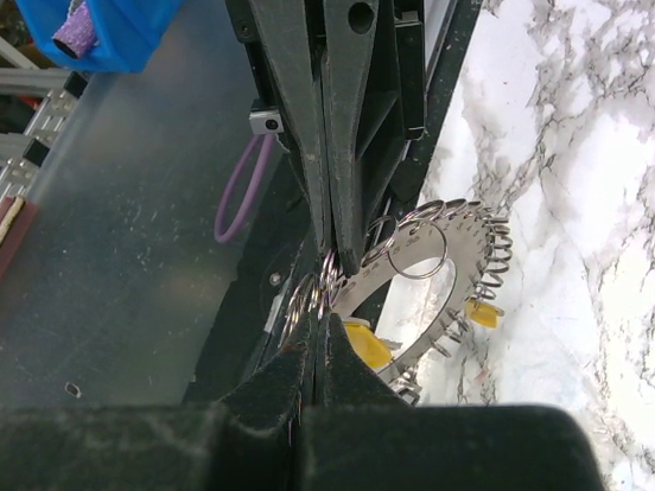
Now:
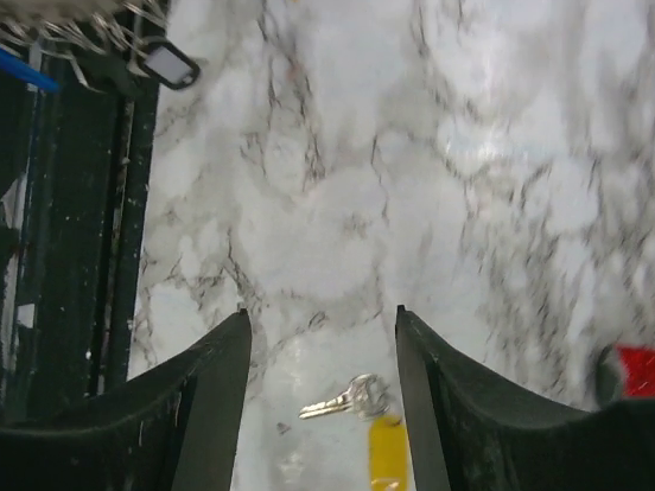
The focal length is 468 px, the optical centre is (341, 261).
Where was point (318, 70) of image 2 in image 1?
[505, 381]
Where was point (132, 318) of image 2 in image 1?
out of view
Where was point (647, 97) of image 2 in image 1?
out of view
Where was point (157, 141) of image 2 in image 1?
hidden
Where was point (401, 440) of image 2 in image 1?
out of view
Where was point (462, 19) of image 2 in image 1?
[645, 371]
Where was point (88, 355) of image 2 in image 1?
out of view
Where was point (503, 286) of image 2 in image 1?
out of view
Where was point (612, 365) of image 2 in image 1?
out of view
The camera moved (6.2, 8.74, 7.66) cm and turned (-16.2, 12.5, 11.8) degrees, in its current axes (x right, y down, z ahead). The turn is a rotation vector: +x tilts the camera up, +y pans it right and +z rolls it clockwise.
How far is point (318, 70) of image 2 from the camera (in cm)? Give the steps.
Same point in image 1: (505, 381)
Lens distortion: small
With the camera's turn undone = (505, 381) rotated by (16.2, -12.5, -11.8) degrees = (401, 221)
Parallax in y = 221 - 70 = 151 px
Pixels from centre = 221 - 261 = -40 px
Depth = (focal length * move down - pixels from centre * move ahead) / parallax = (468 * 8.74 - (-40) * 7.66) / 151 = (4090.32 - (-306.4)) / 151 = 4396.72 / 151 = 29.1 cm
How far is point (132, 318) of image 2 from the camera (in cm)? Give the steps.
Same point in image 1: out of view, so can't triangulate
Estimated depth ~ 30.5 cm
